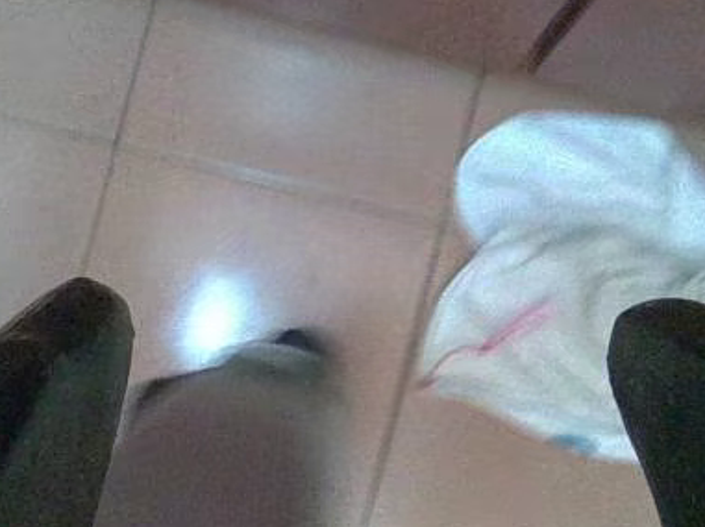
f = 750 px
Is the spot at (224, 54) more distant from the camera than 1.6 m?
No
From the camera, how far is the white cloth seen at (602, 287) in m? Reply in plain English.
Its depth is about 0.637 m.
What's the z-distance of the spot at (143, 91) from the camera in m? Reply in plain English.
That's 0.658 m.
